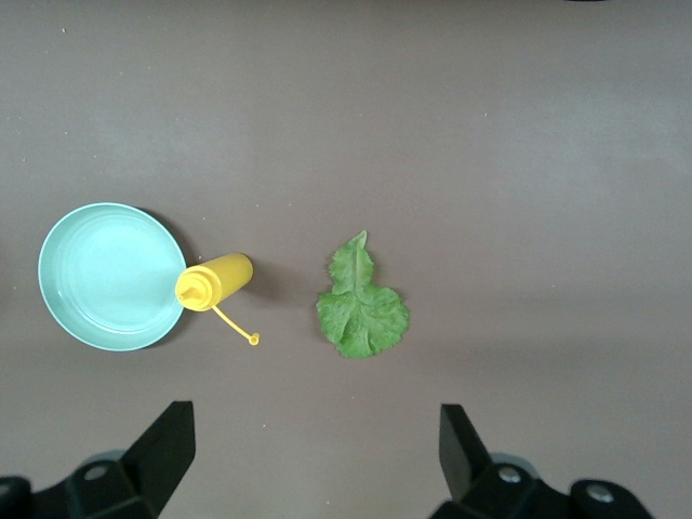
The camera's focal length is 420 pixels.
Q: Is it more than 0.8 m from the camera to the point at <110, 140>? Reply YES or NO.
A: NO
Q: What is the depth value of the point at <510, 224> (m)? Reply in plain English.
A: The estimated depth of the point at <510, 224> from the camera is 0.549 m.
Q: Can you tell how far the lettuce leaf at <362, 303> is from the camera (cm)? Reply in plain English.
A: In camera coordinates, the lettuce leaf at <362, 303> has a depth of 55.6 cm.
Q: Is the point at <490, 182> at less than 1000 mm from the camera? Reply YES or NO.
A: YES
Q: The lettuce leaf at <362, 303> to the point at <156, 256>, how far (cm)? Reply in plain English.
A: The segment joining the lettuce leaf at <362, 303> and the point at <156, 256> has a length of 28.3 cm.
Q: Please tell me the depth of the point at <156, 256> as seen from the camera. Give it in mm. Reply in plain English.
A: The camera is separated from the point at <156, 256> by 558 mm.
